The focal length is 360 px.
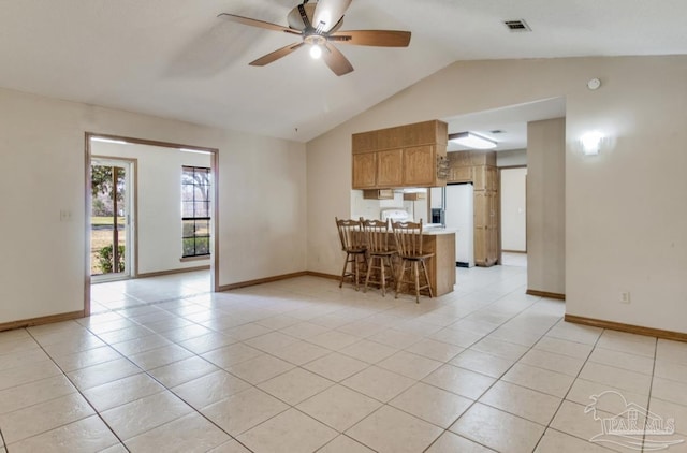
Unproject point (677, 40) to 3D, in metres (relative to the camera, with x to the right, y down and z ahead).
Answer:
(2.72, -1.52, 2.96)

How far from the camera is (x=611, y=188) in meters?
3.68

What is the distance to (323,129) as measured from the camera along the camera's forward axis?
6359 millimetres

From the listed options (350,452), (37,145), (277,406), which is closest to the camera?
(350,452)

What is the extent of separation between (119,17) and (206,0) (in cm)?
72

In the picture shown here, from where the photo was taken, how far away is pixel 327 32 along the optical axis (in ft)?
9.14

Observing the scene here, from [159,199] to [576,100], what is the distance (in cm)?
688

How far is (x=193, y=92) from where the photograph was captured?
4.33m

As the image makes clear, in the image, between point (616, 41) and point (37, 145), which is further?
point (37, 145)

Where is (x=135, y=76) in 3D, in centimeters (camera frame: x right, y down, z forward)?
(-218, -157, 381)

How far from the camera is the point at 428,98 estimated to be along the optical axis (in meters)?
5.11

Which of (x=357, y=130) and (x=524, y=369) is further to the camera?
(x=357, y=130)

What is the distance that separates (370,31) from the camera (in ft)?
9.36

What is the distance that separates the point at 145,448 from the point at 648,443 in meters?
2.66

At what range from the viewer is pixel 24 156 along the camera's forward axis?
3.82 m

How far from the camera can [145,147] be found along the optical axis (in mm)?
6770

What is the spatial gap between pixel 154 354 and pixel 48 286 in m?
1.88

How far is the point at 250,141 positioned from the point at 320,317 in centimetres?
324

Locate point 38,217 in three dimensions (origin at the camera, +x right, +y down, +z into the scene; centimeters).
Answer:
(-330, -10, 392)

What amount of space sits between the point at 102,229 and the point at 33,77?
3696 mm

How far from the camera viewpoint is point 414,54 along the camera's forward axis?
14.6ft

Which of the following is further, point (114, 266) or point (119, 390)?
point (114, 266)

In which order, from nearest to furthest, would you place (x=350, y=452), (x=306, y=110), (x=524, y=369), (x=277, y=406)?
(x=350, y=452), (x=277, y=406), (x=524, y=369), (x=306, y=110)
